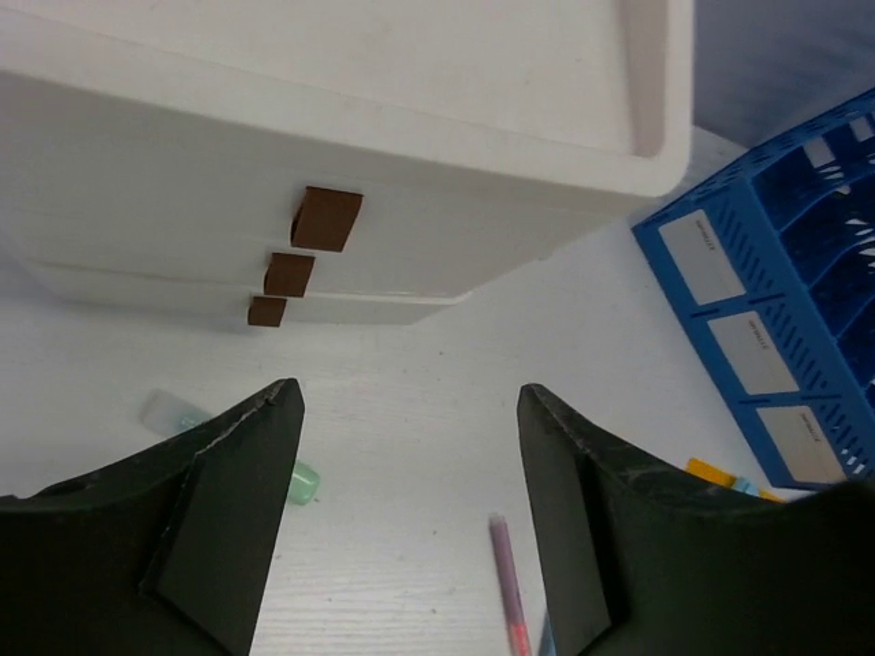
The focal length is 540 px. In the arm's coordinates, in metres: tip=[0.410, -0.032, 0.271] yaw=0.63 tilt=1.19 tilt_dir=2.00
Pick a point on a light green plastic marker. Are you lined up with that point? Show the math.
Light green plastic marker: at (168, 416)
Where the gripper would land if lowered vertically: (264, 441)
Gap right in the image ≈ -0.062 m
Gap up in the image ≈ 0.014 m
Image right, in the arm's axes = (cos(yaw), sin(yaw)) = (cos(0.63), sin(0.63)) = (0.808, 0.589)
Image up, in the arm's axes = (-sin(yaw), cos(yaw)) = (-0.589, 0.808)
Move = gap right × image right + gap up × image up = -0.062 × (0.808, 0.589) + 0.014 × (-0.589, 0.808) = (-0.058, -0.025) m
Goal = tip + move = (0.410, -0.032) + (-0.058, -0.025) = (0.352, -0.057) m
Length of the move = √((-0.058)² + (-0.025)²) = 0.063 m
Lined up (within 0.02 m)? 0.063 ≥ 0.02, so no
